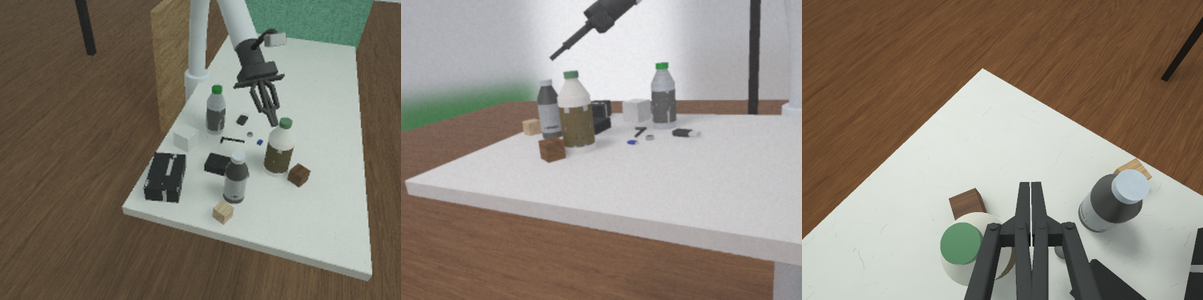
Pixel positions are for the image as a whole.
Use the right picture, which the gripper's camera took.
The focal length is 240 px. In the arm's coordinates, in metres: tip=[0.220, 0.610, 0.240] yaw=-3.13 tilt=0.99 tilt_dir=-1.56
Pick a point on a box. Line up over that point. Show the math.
Box: at (1117, 297)
Spot straight below the gripper: (1032, 226)
Offset right in the image ≈ 0.097 m
Offset up in the image ≈ -0.086 m
Image right, in the arm's axes = (cos(yaw), sin(yaw)) = (cos(-3.13), sin(-3.13)) = (-1.000, -0.012)
Image up, in the arm's axes = (-sin(yaw), cos(yaw)) = (0.012, -1.000)
Move = offset right × image right + offset up × image up = 0.097 × (-1.000, -0.012) + (-0.086) × (0.012, -1.000) = (-0.098, 0.085) m
New position = tip + move = (0.220, 0.610) + (-0.098, 0.085) = (0.122, 0.695) m
Distance to move = √((-0.098)² + 0.085²) = 0.130 m
Lined up before moving (within 0.02 m)? 0.130 ≥ 0.02, so no
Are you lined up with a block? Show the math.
Block: at (966, 203)
Spot straight below the gripper: (1032, 226)
Offset right in the image ≈ -0.085 m
Offset up in the image ≈ 0.026 m
Image right, in the arm's axes = (cos(yaw), sin(yaw)) = (cos(-3.13), sin(-3.13)) = (-1.000, -0.012)
Image up, in the arm's axes = (-sin(yaw), cos(yaw)) = (0.012, -1.000)
Move = offset right × image right + offset up × image up = -0.085 × (-1.000, -0.012) + 0.026 × (0.012, -1.000) = (0.085, -0.025) m
New position = tip + move = (0.220, 0.610) + (0.085, -0.025) = (0.305, 0.585) m
Distance to move = √(0.085² + (-0.025)²) = 0.089 m
Lined up (within 0.02 m)? 0.089 ≥ 0.02, so no
